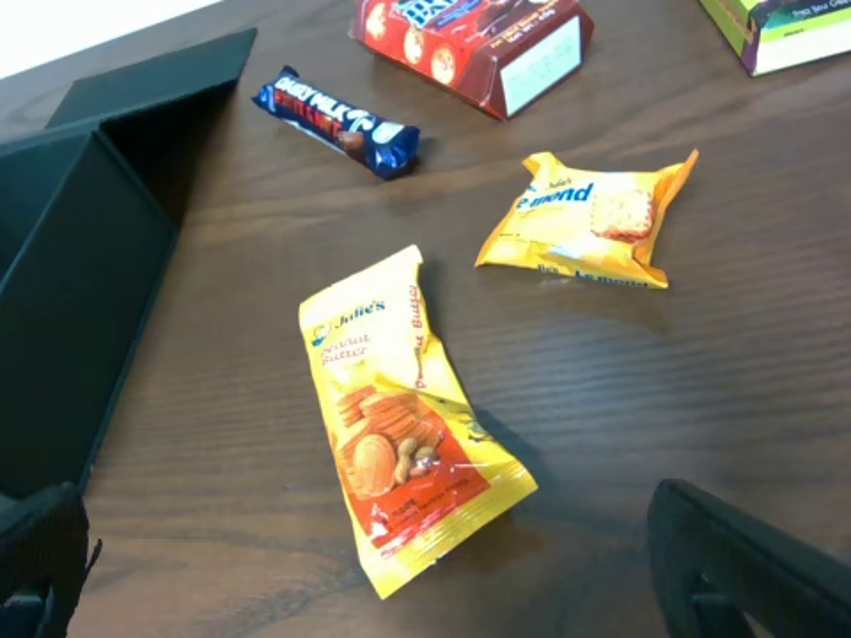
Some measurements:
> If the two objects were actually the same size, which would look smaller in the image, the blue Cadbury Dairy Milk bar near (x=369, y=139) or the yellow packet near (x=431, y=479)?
the blue Cadbury Dairy Milk bar
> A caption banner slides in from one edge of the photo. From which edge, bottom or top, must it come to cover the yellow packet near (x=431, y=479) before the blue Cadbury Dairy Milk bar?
bottom
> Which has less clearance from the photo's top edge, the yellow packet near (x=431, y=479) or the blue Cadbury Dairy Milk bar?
the blue Cadbury Dairy Milk bar
